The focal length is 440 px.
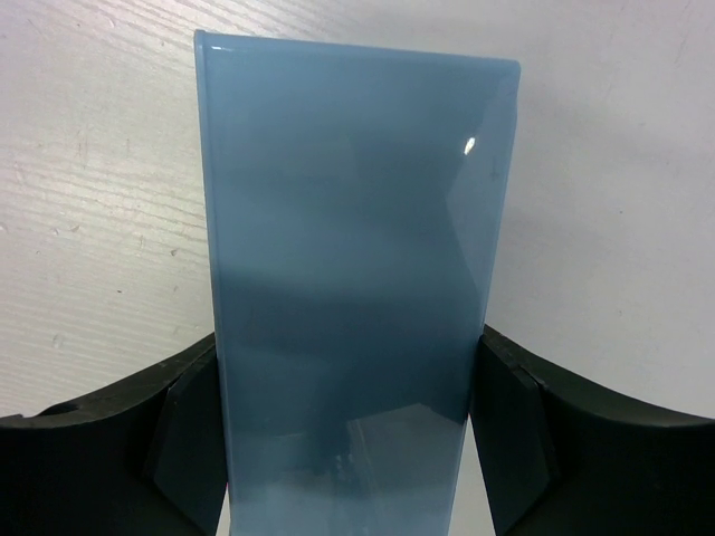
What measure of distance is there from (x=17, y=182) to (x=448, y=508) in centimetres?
18.6

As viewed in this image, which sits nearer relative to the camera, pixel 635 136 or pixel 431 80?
pixel 431 80

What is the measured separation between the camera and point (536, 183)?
0.585 ft

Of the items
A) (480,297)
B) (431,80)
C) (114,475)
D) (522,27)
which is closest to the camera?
(114,475)

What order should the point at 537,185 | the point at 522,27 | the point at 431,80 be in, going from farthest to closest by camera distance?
the point at 537,185, the point at 522,27, the point at 431,80

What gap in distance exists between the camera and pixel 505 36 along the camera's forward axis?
0.157 meters

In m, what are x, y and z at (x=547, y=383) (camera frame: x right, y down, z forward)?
(0.038, 0.023, 0.086)

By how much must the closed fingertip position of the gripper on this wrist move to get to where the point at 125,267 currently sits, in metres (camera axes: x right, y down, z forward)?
(-0.090, -0.020, 0.023)

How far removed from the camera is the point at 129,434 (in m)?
0.070

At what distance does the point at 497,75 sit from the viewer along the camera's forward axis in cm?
9.4

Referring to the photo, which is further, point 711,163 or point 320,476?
point 711,163

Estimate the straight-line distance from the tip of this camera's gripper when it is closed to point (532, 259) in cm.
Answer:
9.1

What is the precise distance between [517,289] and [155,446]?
0.528 ft

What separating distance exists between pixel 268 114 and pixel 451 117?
3.9cm

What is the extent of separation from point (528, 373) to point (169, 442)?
74 mm

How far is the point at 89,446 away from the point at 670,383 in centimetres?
26.4

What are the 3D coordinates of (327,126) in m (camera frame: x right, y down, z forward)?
(-0.005, -0.029, 0.091)

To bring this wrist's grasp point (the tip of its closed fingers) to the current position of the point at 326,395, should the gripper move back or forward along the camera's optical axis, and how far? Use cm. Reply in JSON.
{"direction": "back", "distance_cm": 3.5}

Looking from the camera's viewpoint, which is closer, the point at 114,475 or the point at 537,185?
the point at 114,475

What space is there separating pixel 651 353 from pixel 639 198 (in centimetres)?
8.4

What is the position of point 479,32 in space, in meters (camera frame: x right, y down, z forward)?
(0.045, -0.083, 0.156)

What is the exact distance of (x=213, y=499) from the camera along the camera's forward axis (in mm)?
110

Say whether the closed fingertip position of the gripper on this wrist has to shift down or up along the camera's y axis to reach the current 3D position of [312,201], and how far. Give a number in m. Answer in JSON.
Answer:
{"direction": "up", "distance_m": 0.035}

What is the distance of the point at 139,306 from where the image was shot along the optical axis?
17.9 cm

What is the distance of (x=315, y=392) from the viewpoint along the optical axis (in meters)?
0.113

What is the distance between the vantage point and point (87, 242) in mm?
167

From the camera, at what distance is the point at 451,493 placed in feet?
0.440
